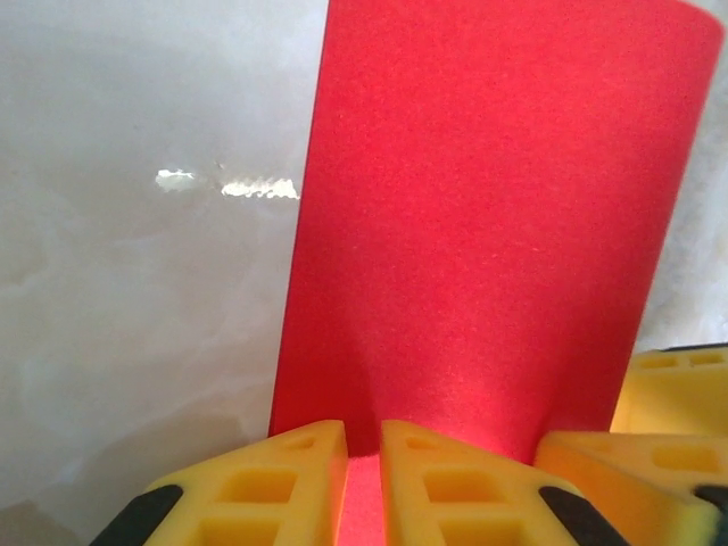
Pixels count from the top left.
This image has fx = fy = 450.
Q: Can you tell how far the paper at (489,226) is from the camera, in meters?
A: 0.093 meters.
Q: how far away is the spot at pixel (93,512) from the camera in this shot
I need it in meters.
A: 0.068 meters.
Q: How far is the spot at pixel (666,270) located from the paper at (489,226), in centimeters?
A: 10.7 centimeters.
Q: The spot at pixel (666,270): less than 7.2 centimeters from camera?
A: Nope.
